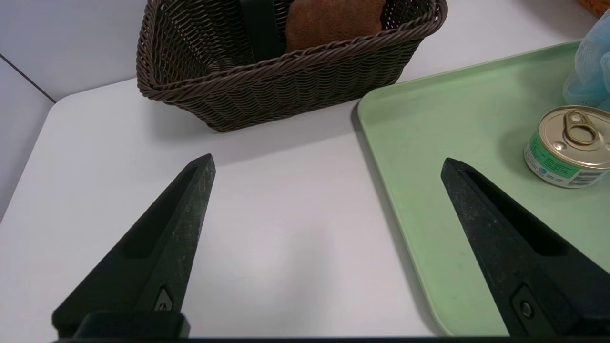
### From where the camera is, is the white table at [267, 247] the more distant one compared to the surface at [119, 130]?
No.

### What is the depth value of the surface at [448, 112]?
33.3 centimetres.

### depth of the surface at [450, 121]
32.5 centimetres.

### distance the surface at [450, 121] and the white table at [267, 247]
23.0 centimetres.

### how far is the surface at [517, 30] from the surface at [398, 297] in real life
37.6 centimetres.

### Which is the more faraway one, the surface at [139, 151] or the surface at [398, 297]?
The surface at [139, 151].

